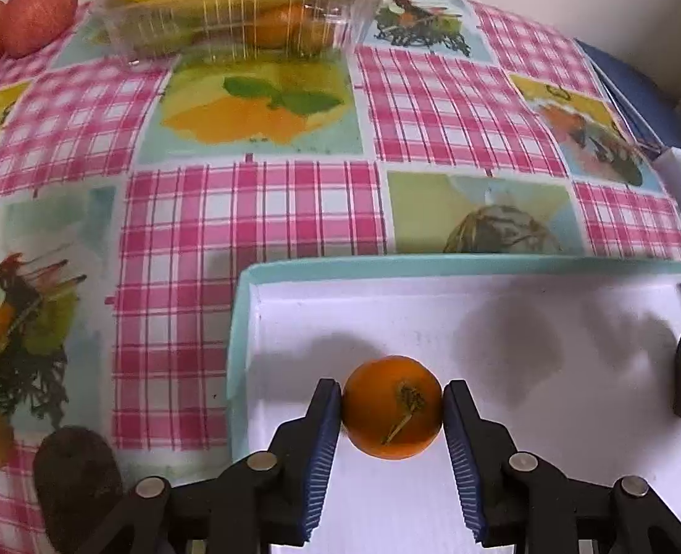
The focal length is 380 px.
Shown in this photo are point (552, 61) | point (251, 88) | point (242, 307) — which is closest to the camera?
point (242, 307)

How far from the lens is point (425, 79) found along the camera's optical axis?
223mm

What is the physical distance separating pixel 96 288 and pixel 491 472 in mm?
167

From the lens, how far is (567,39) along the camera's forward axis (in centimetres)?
30.2

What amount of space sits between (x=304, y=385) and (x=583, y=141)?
0.249 metres

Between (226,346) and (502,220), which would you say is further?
(502,220)

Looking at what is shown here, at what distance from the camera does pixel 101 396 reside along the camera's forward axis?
131 mm

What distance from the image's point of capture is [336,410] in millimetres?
106

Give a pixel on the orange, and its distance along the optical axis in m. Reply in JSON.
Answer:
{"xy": [392, 407], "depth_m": 0.104}

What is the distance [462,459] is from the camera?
80 millimetres

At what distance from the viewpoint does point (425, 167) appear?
0.607ft

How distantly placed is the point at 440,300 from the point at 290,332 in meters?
0.066

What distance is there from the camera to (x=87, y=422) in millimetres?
125

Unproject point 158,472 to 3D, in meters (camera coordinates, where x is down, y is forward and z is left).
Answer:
(0.075, 0.123, 0.074)

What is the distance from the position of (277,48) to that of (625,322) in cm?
27.2

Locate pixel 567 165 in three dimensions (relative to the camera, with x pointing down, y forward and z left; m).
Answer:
(-0.074, 0.204, -0.143)

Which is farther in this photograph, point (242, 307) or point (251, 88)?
point (251, 88)

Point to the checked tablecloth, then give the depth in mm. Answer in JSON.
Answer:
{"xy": [252, 220], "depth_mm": 164}

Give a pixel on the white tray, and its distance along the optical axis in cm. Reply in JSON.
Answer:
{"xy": [567, 325], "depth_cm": 16.6}

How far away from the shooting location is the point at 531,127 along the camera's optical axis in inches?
8.46
